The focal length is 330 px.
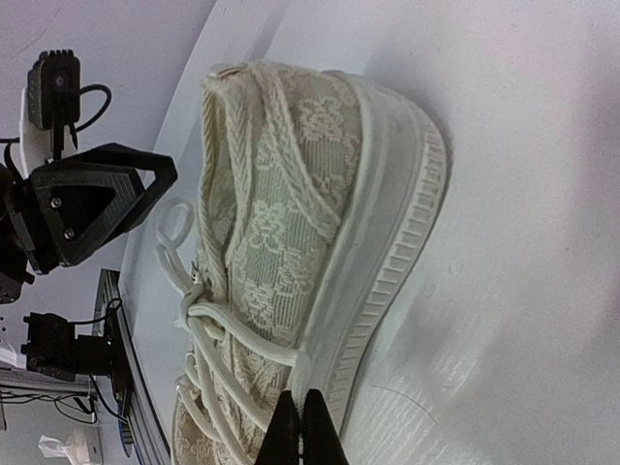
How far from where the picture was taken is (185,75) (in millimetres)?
476

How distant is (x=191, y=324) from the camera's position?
4.84 inches

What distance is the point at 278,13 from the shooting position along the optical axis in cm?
27.3

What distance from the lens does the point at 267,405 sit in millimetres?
107

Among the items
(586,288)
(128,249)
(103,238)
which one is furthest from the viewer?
(128,249)

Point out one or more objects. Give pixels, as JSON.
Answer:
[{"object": "lace strand", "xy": [254, 341]}]

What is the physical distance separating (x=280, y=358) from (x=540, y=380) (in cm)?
8.8

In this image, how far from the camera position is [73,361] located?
37.3 cm

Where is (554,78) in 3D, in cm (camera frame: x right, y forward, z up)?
(9.5, 9.2, 5.8)

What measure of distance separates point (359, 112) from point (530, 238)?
0.238ft

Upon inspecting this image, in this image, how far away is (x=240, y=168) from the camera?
0.326 ft

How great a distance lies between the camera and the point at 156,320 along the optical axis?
35.4 cm

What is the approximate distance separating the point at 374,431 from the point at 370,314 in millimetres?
54

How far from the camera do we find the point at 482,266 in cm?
10.8

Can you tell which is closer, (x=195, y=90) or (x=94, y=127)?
(x=195, y=90)

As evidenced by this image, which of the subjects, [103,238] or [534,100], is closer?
[534,100]

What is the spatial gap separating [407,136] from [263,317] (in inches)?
3.08

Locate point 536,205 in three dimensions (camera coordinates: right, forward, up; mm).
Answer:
(80, 96, 9)
